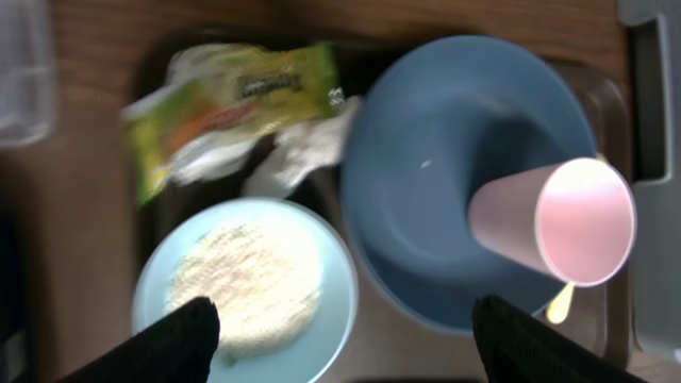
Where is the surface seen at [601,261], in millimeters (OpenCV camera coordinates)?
(162, 43, 214)

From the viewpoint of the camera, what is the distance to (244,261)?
226 mm

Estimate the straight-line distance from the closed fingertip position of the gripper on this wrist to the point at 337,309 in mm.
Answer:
131

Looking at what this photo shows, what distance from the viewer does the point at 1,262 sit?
0.20 m

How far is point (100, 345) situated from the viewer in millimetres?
217

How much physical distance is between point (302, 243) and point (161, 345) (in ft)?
0.56

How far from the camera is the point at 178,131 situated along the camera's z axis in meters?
0.18

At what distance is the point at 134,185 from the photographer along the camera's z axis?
0.22m

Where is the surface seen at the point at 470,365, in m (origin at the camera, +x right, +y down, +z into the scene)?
(0.106, 0.144, 0.286)

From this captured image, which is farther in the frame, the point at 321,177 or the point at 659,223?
the point at 659,223

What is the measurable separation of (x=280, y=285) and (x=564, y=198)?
0.673 feet

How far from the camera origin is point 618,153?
0.32m

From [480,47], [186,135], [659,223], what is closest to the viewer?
[186,135]

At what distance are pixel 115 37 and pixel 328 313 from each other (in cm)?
22.6

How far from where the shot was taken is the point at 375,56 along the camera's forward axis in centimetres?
26.5

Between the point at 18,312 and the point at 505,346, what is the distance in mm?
260

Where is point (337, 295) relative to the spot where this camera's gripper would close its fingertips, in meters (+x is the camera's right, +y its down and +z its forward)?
(-0.003, 0.032, 0.127)

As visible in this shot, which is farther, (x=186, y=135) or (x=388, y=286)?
(x=388, y=286)

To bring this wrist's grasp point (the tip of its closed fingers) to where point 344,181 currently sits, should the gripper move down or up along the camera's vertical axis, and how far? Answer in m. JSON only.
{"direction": "up", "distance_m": 0.040}

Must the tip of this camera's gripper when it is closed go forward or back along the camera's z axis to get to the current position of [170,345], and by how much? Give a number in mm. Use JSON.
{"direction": "back", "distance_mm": 24}

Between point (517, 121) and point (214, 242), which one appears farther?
point (517, 121)

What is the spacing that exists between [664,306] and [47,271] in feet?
1.60

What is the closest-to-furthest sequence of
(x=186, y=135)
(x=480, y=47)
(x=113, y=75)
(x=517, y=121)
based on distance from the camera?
(x=186, y=135)
(x=113, y=75)
(x=480, y=47)
(x=517, y=121)

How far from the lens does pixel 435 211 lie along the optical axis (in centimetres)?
27.6

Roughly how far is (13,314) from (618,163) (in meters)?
0.47

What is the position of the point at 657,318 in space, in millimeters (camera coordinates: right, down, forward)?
(291, 117, 317)

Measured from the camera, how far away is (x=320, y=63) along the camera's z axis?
19.7 centimetres
